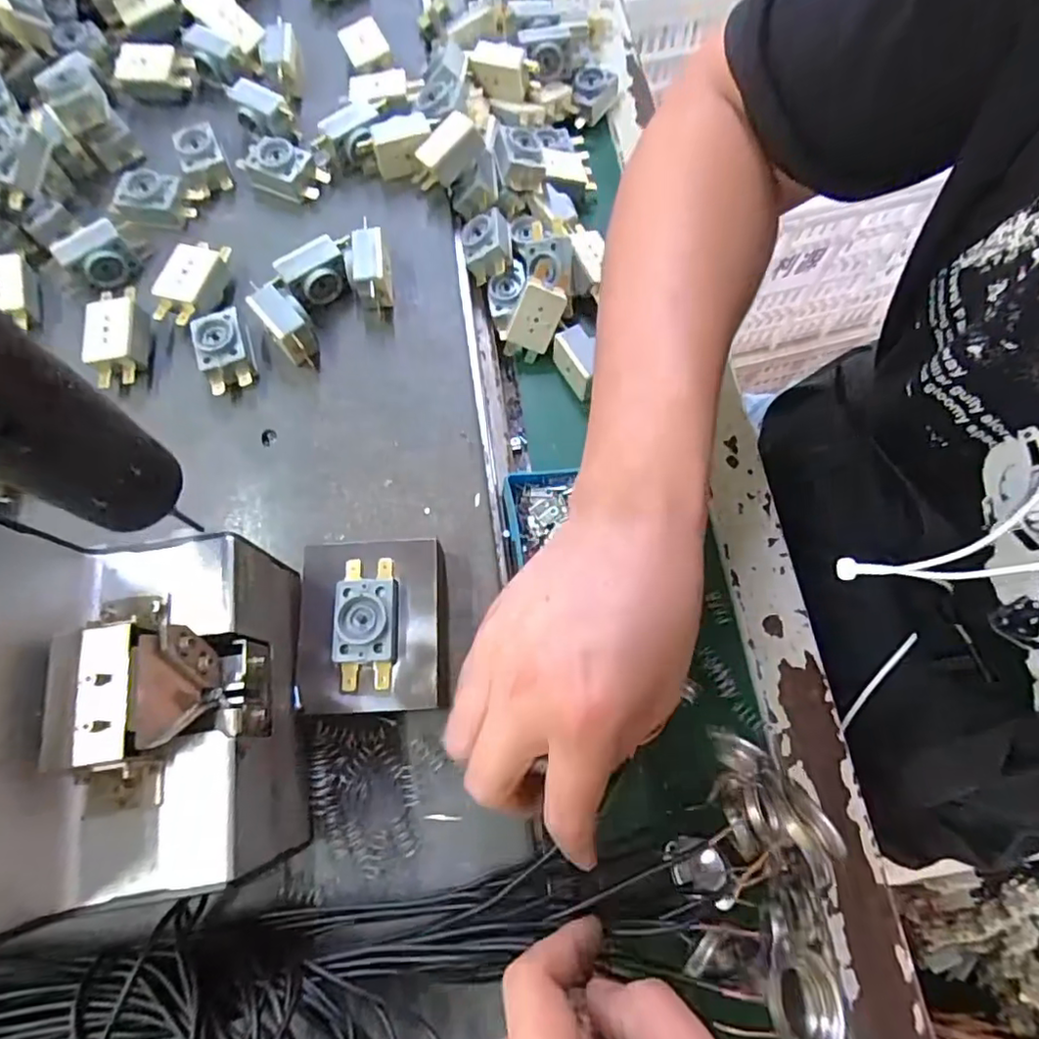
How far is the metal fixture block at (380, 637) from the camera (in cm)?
29.4
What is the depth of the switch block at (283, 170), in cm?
39.3
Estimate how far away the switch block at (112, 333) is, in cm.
35.4
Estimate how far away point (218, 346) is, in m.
0.34
